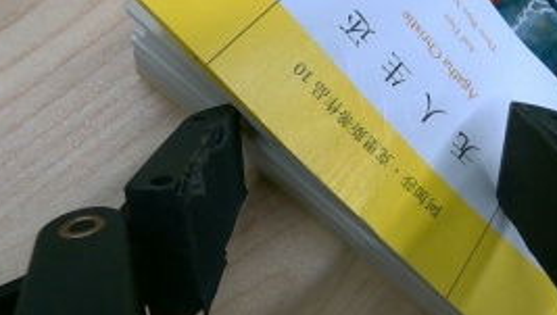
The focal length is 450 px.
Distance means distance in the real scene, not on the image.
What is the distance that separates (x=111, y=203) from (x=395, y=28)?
7.5cm

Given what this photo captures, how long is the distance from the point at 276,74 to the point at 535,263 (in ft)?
0.223

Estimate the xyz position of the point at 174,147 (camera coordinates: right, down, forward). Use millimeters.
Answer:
(-17, -2, 79)

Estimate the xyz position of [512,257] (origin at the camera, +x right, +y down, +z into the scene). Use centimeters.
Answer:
(5.0, 2.1, 9.1)

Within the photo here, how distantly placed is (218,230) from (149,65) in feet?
0.171

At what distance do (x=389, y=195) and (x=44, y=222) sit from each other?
0.076m

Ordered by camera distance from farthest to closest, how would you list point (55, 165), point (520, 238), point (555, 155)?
point (55, 165) > point (520, 238) > point (555, 155)

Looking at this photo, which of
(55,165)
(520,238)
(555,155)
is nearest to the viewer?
(555,155)

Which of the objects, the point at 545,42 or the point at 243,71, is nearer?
the point at 243,71

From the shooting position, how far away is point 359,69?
0.089 meters

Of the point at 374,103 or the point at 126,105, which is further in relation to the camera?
the point at 126,105

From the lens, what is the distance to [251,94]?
83 millimetres

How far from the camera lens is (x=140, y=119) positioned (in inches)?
4.63

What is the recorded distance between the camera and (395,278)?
4.25 inches

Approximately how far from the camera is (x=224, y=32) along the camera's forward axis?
83mm

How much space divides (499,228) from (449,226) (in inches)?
0.41

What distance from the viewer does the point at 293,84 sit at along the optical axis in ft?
0.279

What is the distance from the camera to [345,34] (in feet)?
0.293

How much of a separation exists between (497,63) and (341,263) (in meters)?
0.061

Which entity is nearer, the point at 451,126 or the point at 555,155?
the point at 555,155

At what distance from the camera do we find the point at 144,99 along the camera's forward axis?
0.119m

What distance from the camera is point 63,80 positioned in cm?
11.9

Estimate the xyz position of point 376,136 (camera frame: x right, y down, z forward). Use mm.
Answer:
(20, -4, 90)
